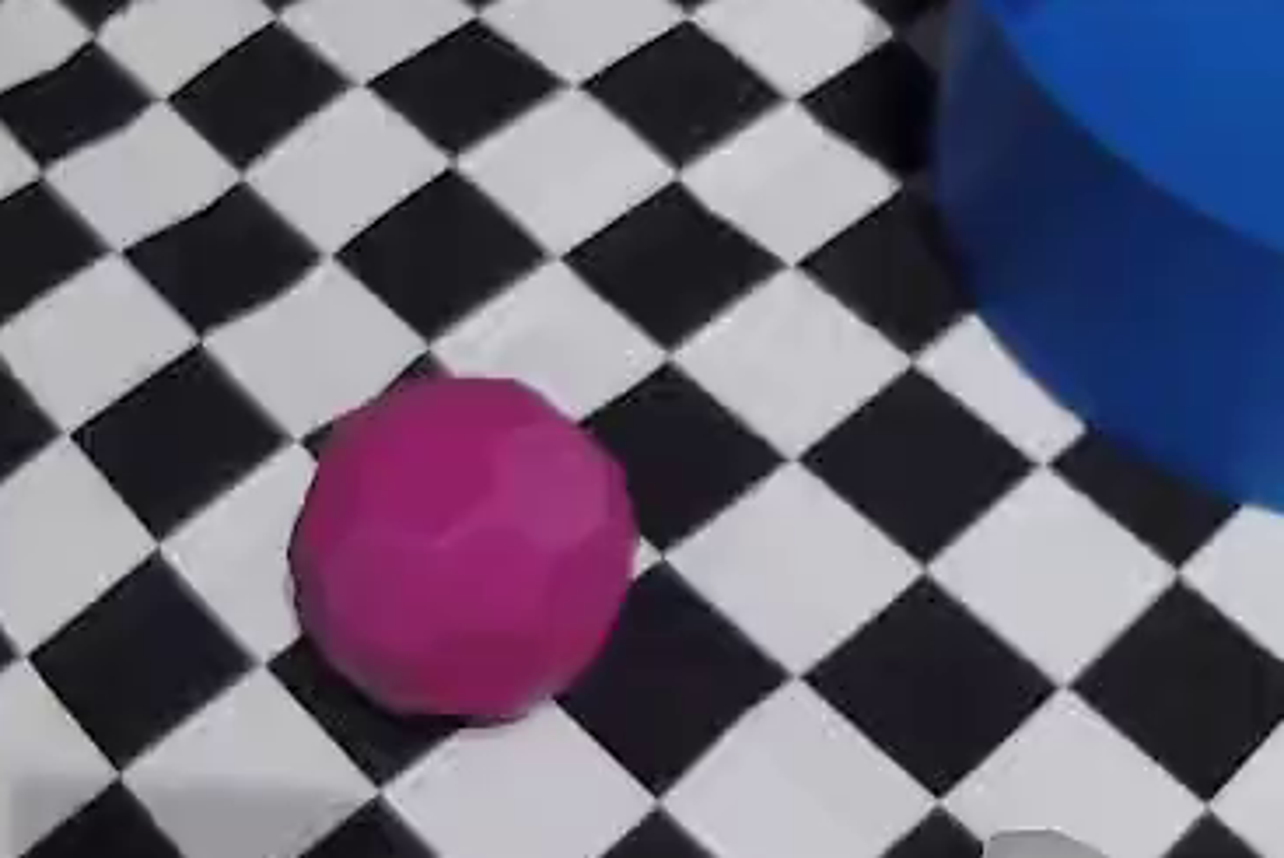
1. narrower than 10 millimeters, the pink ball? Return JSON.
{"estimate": false}
